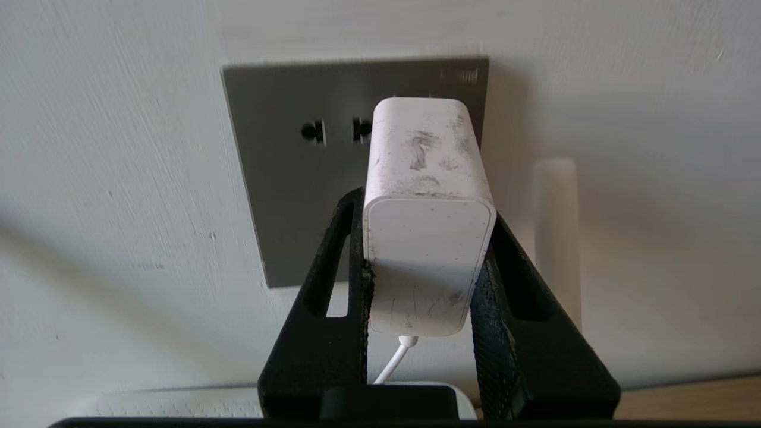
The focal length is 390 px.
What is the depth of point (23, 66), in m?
0.124
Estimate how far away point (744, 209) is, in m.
0.175
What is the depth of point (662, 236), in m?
0.178
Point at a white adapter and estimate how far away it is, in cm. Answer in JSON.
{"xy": [429, 214], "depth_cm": 8.8}
